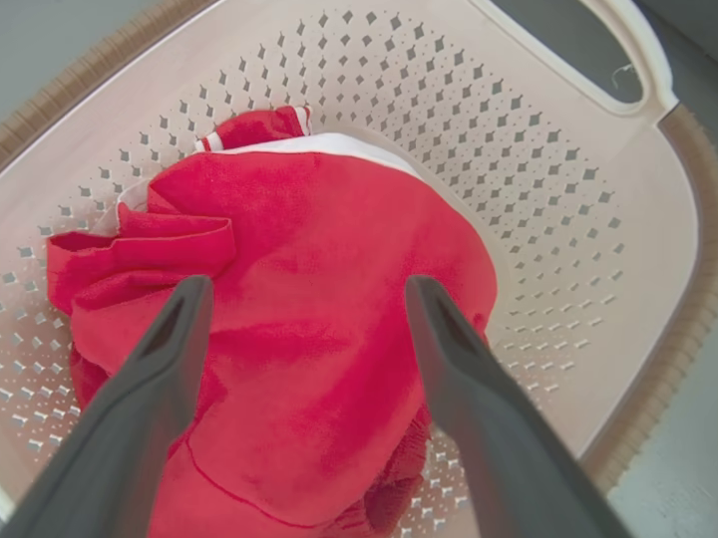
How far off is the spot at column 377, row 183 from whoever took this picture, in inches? 8.3 inches from the camera.
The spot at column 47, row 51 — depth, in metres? Looks like 0.337 metres.
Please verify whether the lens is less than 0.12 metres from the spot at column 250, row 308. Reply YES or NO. NO.
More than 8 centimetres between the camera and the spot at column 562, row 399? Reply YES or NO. YES.
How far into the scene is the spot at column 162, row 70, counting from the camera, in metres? Maybe 0.204 metres.
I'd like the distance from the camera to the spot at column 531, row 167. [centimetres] Its depth is about 25.8 centimetres.
